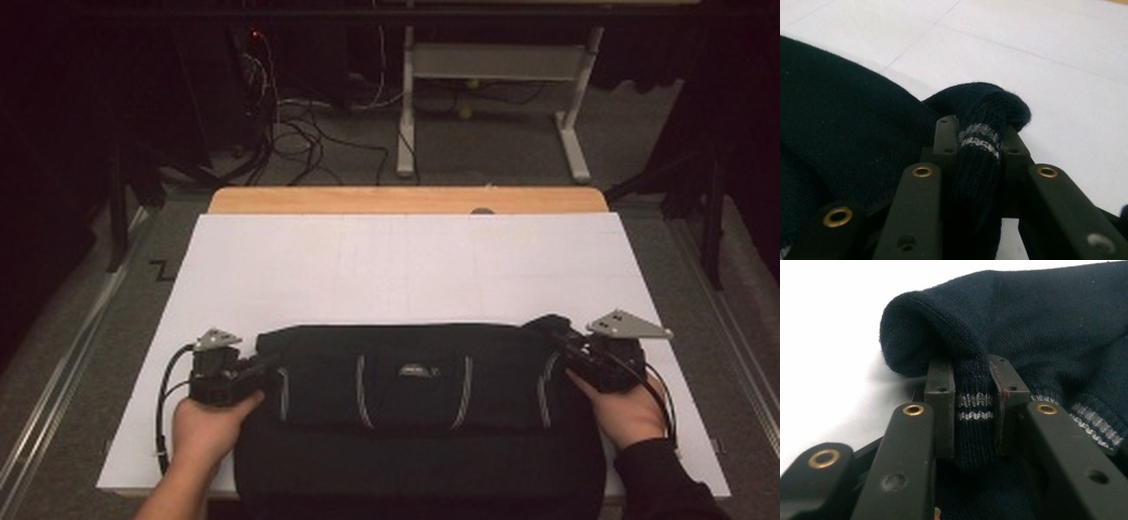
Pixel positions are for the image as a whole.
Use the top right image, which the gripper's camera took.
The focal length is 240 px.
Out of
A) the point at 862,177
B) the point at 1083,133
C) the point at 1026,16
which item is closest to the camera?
the point at 862,177

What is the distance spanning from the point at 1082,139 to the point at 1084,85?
0.057m

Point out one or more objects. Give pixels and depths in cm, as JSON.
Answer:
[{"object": "garment", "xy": [820, 125], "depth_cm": 15.9}]

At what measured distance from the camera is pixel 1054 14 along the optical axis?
10.32 inches

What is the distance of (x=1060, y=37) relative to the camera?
23.5 centimetres

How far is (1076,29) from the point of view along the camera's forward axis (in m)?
0.246

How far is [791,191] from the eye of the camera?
115 millimetres

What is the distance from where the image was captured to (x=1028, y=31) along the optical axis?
0.782 ft

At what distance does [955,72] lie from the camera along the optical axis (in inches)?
7.66

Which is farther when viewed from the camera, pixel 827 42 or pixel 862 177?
pixel 827 42

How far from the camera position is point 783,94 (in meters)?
0.173

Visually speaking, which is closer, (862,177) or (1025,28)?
(862,177)

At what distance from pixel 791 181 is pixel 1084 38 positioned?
27.2 centimetres

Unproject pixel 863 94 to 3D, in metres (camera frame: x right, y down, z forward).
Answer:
(-0.065, -0.025, 0.169)

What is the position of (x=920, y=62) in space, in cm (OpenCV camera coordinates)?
(-2.8, -5.8, 20.0)

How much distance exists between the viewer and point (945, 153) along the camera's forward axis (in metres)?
0.082

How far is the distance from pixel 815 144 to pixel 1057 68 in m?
0.197

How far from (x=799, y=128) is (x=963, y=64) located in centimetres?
13.2
